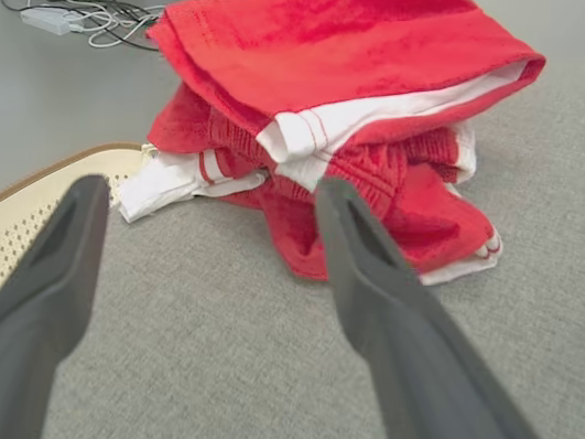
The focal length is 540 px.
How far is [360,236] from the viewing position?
9.1 centimetres

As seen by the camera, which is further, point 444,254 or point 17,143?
point 17,143

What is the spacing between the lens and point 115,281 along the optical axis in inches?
10.38

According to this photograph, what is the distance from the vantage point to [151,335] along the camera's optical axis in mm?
239

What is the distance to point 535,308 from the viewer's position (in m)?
0.240

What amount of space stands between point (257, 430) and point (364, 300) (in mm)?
146

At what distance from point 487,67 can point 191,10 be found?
0.149m

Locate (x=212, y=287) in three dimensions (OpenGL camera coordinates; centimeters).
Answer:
(-3.7, -3.1, -25.6)

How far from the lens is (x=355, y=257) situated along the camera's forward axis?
0.278ft

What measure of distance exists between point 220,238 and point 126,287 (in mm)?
53

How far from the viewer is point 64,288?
78 millimetres

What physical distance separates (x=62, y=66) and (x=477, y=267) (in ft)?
3.811

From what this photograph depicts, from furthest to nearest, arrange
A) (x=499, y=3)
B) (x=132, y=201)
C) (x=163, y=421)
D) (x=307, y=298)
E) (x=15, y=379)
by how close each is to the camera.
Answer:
(x=499, y=3)
(x=132, y=201)
(x=307, y=298)
(x=163, y=421)
(x=15, y=379)

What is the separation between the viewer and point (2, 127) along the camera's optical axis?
0.984 m

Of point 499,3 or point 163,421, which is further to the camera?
point 499,3

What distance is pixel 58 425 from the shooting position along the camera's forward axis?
21.6 centimetres

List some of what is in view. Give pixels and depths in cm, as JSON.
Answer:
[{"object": "crumpled garment", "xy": [340, 49], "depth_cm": 25.5}]

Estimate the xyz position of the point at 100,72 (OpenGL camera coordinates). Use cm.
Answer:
(-42.7, 33.0, -114.5)
